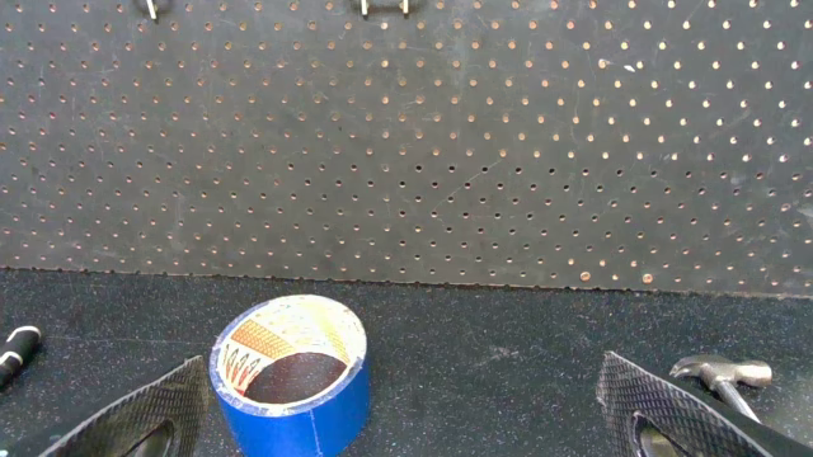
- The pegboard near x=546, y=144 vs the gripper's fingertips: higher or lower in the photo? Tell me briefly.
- The pegboard near x=546, y=144 is higher in the photo.
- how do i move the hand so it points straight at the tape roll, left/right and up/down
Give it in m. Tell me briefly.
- I'd say 0.083 m left and 0.146 m down.
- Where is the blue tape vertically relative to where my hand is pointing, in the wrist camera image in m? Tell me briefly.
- About 0.119 m down.
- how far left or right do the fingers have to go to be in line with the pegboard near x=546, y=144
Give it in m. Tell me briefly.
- Roughly 0.103 m right.
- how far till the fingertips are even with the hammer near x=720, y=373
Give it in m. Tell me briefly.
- Around 0.121 m to go.
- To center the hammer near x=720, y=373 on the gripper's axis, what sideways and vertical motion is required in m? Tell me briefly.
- About 0.201 m right and 0.132 m down.
